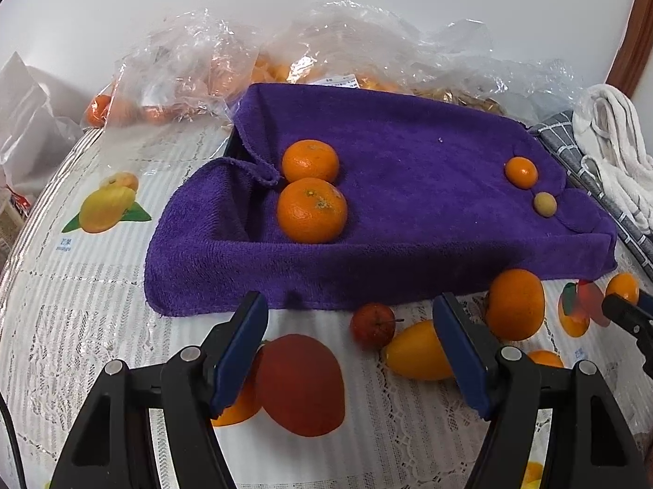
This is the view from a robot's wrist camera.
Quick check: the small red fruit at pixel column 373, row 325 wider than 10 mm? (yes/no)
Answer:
yes
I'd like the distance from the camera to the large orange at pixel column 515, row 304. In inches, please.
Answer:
Looks like 5.1 in.
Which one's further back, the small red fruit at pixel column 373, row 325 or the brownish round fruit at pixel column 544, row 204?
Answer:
The brownish round fruit is farther.
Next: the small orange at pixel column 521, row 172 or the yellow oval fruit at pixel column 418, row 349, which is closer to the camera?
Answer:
The yellow oval fruit is closer.
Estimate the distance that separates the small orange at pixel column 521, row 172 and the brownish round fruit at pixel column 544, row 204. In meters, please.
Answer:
~0.042 m
